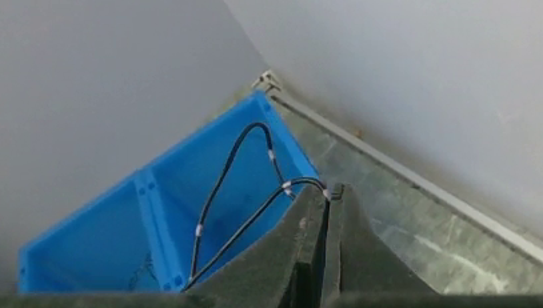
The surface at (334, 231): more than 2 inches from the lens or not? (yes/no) Yes.
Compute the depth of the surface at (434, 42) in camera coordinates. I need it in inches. ~16.6 inches.
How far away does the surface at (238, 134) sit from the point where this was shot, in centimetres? ~64.0 centimetres.
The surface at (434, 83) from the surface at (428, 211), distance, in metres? ~0.152 metres.
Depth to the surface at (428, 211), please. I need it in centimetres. ~56.7 centimetres.
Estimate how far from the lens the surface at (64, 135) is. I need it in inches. ~30.0 inches.
